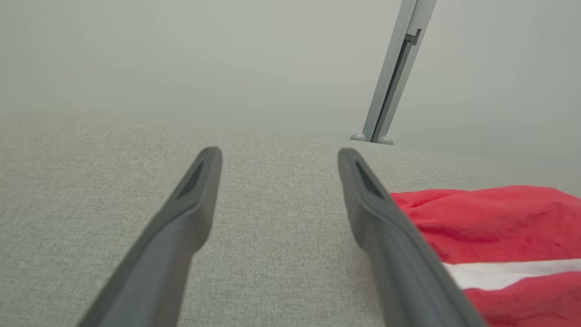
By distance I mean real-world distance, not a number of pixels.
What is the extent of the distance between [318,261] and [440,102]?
62.6cm

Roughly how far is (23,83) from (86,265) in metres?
0.706

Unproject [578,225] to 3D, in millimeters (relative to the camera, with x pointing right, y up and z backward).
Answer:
(215, -47, -229)

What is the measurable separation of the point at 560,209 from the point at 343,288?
177 millimetres

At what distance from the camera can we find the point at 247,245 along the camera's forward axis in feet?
0.830

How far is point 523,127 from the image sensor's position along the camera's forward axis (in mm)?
765

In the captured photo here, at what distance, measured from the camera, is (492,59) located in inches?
26.47

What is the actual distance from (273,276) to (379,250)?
0.570 ft

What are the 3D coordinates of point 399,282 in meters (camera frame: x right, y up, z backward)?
(0.022, -0.024, -0.065)

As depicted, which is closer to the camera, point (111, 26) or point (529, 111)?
point (111, 26)

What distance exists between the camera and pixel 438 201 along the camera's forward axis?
0.759 ft

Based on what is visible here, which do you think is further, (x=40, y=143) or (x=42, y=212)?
(x=40, y=143)

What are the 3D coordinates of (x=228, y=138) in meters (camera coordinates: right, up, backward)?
(-0.081, 0.033, -0.405)

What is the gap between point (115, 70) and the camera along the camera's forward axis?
668 millimetres

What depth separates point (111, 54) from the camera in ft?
2.125

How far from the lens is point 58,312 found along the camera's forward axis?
0.192 m

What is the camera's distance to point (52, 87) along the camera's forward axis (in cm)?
68.5

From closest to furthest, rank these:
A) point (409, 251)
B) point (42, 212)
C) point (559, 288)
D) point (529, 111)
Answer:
point (409, 251), point (559, 288), point (42, 212), point (529, 111)

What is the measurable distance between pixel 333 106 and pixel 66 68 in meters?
0.611

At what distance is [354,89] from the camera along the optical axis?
0.702 meters

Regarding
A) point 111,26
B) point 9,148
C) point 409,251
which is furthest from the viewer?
point 111,26

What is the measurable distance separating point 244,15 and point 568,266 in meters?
0.618

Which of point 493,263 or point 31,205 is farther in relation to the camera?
point 31,205
